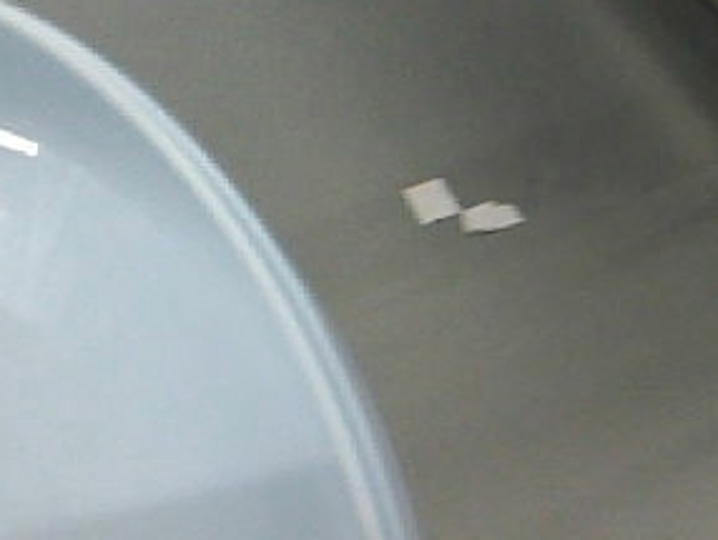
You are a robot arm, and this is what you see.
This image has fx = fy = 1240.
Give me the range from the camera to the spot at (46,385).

Estimated at 0.157 m.

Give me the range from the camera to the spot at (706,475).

Estimated at 1.278 m.

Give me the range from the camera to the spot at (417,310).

Estimated at 1.483 m.

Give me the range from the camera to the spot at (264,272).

Estimated at 0.121 m.

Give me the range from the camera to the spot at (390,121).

Estimated at 1.645 m.

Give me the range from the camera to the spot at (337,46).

Estimated at 1.776 m.

